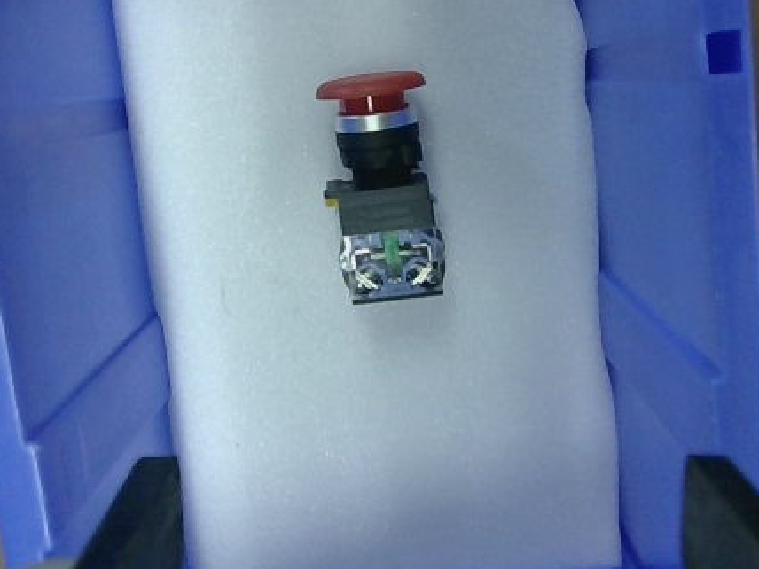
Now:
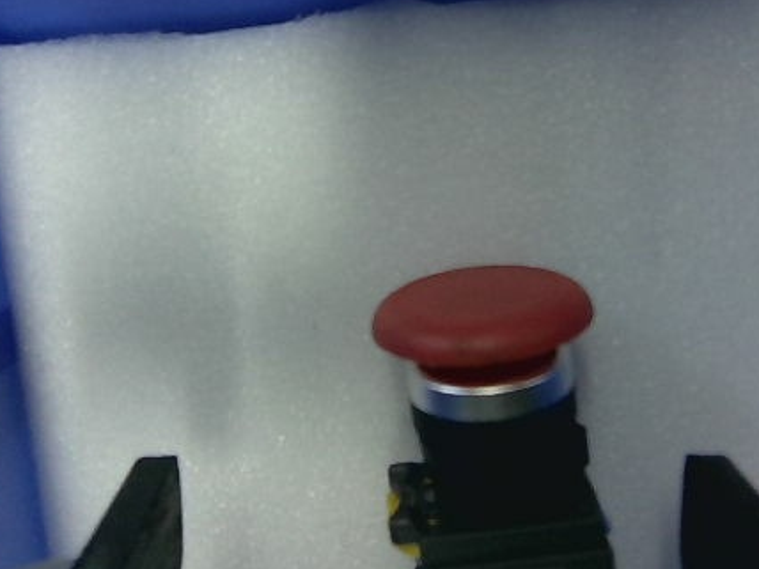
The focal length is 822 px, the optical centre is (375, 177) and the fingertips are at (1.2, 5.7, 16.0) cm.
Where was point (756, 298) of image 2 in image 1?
[523, 93]
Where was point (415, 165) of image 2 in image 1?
[342, 20]
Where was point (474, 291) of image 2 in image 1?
[369, 76]
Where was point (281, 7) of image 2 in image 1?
out of view
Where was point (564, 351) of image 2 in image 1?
[410, 100]
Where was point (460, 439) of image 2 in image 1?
[358, 142]
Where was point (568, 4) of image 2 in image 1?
out of view
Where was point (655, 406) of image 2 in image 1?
[470, 153]
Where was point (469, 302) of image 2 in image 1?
[364, 78]
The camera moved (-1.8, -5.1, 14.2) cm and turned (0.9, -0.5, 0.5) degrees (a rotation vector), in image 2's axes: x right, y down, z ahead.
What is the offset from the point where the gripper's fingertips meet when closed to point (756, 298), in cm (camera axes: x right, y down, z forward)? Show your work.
Same point in image 1: (523, 93)
Lens distortion: small
Without the rotation = (523, 93) rotated by (-0.9, 0.5, -0.5) degrees = (530, 105)
Parallax in x = 530 - 756 = -226 px
Pixels from centre = 530 - 375 = 155 px
Depth = (focal length · move right - pixels from centre · move ahead) / parallax = (822 · (-1.8) - 155 · 14.2) / (-226) = (-1479.6 - 2201) / (-226) = -3680.6 / (-226) = 16.3 cm
Right of the camera = (x - centre x) · depth / focal length = (756 - 375) · 16.3 / 822 = 7.6 cm
Down from the camera = (y - centre y) · depth / focal length = (298 - 177) · 16.3 / 822 = 2.4 cm
Offset = (right, down, depth) - fingertips = (7.6, 2.4, 16.3) - (1.2, 5.7, 16.0) = (6.4, -3.3, 0.3) cm
Would closing now pinch that exact spot? no
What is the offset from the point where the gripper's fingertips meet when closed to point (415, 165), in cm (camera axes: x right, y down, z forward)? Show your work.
Same point in image 1: (342, 20)
Lens distortion: small
Without the rotation = (342, 20) rotated by (-0.9, 0.5, -0.5) degrees = (348, 34)
Parallax in y = 34 - 165 = -131 px
Pixels from centre = 34 - 177 = -143 px
Depth = (focal length · move down - pixels from centre · move ahead) / parallax = (822 · (-5.1) - (-143) · 14.2) / (-131) = (-4192.2 - (-2030.6)) / (-131) = -2161.6 / (-131) = 16.5 cm
Right of the camera = (x - centre x) · depth / focal length = (415 - 375) · 16.5 / 822 = 0.8 cm
Down from the camera = (y - centre y) · depth / focal length = (165 - 177) · 16.5 / 822 = -0.2 cm
Offset = (right, down, depth) - fingertips = (0.8, -0.2, 16.5) - (1.2, 5.7, 16.0) = (-0.4, -5.9, 0.5) cm
Would closing now pinch that exact spot? no
